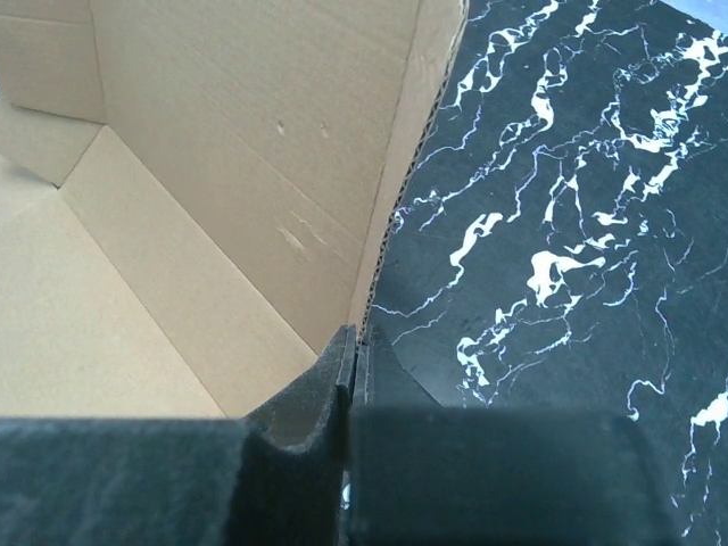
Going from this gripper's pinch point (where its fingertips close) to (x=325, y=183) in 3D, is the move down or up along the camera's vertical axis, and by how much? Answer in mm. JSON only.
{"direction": "up", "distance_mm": 52}

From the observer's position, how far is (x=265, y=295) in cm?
26.0

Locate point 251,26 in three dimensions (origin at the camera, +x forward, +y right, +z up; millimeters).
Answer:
(178, -40, 88)

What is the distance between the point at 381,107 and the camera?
0.149 metres

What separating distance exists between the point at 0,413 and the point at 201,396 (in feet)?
0.376

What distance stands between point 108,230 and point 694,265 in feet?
1.266

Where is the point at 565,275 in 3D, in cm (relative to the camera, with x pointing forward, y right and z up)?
(31.8, 13.3, -0.2)

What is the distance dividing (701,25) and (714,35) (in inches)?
0.59

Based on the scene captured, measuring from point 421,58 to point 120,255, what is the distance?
0.254 meters

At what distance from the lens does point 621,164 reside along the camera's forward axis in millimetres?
353

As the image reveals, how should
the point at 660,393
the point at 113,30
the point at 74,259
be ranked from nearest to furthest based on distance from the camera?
the point at 113,30 → the point at 660,393 → the point at 74,259

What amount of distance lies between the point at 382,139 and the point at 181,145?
14.8cm

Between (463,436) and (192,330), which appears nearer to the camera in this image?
(463,436)

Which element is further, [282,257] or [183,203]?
[183,203]

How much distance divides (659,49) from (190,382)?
441 millimetres

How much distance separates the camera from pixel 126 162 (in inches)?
12.61

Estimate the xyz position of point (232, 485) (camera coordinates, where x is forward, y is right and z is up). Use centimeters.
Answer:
(3.3, -0.9, -1.4)

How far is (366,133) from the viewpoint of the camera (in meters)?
0.158

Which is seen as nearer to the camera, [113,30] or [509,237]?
[113,30]

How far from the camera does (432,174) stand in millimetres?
353

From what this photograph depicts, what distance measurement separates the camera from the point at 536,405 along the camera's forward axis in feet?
0.935

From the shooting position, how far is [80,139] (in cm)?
33.6

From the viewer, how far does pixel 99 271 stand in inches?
12.45

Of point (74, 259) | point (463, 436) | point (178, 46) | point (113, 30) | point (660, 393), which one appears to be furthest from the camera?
point (74, 259)

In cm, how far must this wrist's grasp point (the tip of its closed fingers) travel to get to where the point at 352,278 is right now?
5.0

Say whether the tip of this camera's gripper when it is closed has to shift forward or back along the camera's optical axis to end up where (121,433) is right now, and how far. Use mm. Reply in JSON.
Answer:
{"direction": "back", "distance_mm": 116}

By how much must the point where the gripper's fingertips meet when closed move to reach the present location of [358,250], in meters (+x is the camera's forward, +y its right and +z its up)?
(0.036, 0.000, 0.027)
